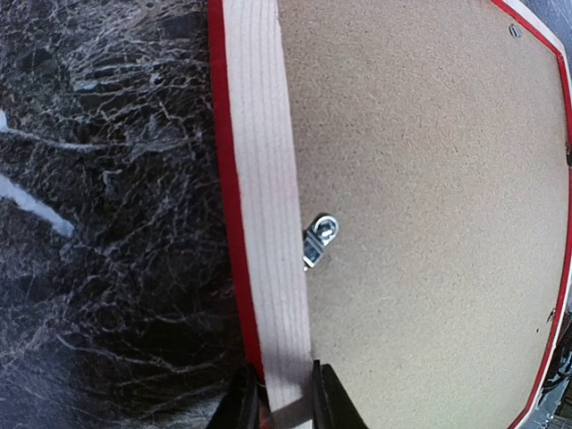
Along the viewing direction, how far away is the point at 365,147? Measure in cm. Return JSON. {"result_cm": 9.4}
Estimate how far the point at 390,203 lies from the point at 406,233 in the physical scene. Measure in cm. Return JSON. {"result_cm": 1.4}
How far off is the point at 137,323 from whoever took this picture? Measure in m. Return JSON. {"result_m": 0.083}
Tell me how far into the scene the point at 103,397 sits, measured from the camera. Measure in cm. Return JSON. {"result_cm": 7.9}
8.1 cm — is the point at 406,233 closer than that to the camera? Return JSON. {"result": false}
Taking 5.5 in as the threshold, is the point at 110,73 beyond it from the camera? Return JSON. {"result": false}
